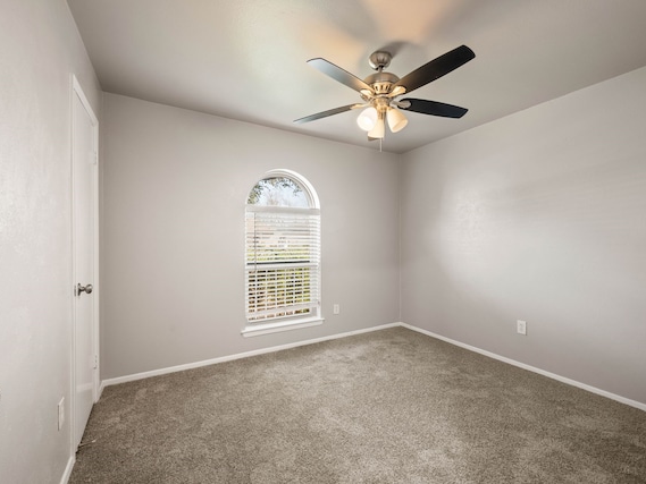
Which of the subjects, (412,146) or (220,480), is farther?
(412,146)

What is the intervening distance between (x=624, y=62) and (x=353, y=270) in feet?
10.2

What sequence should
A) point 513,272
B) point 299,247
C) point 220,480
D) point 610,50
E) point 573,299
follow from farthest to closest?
point 299,247
point 513,272
point 573,299
point 610,50
point 220,480

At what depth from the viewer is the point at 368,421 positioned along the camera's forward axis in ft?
7.01

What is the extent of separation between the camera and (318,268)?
388 centimetres

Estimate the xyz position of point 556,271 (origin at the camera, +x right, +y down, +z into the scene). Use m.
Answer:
(2.10, 0.27, 2.68)

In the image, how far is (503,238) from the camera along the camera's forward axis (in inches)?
123

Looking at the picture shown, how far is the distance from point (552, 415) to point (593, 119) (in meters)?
2.34

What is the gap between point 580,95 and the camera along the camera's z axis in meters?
2.50

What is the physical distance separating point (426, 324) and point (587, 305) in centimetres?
187

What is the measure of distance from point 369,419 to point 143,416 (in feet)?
5.23

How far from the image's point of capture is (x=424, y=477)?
161cm

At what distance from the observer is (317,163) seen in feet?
12.5

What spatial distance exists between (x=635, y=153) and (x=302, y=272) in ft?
10.6

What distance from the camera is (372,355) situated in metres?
3.33

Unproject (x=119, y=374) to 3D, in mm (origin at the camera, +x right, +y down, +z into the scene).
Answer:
(-1769, 1163, 2816)

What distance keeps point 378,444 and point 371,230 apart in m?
2.76

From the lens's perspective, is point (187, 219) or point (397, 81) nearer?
point (397, 81)

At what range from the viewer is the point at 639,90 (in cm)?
218

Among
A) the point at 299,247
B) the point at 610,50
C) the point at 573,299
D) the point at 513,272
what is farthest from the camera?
the point at 299,247

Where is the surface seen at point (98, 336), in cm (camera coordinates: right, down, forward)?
(-178, 75, 257)

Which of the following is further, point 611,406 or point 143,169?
point 143,169

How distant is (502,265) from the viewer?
124 inches
